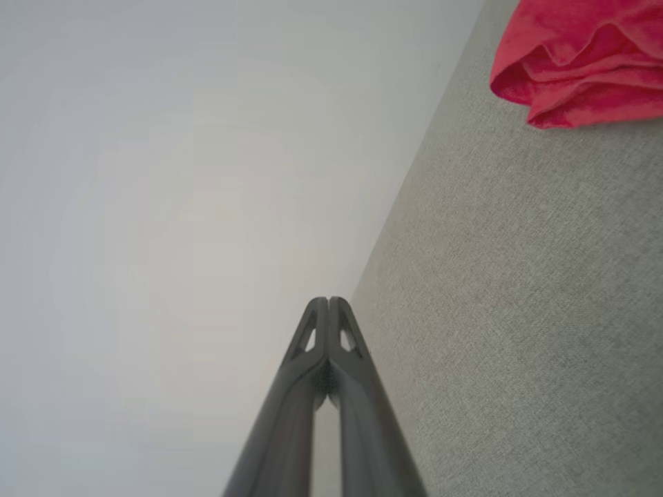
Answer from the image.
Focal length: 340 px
Say the depth of the spot at pixel (x=488, y=191). Measure in centimetres. About 23.1 centimeters.
Given the spot at pixel (x=565, y=177) and the spot at pixel (x=396, y=317), return the one farther from the camera. The spot at pixel (x=396, y=317).
The spot at pixel (x=517, y=247) and the spot at pixel (x=243, y=141): which is further from the camera? The spot at pixel (x=243, y=141).
Estimate how far the spot at pixel (x=517, y=247) lies from the spot at pixel (x=382, y=255) in the physical scene. Measure in centimetres. About 20.6 centimeters.
Can you tell how far the spot at pixel (x=382, y=255) is from the camera? Measure in centimetres. About 39.3 centimeters.
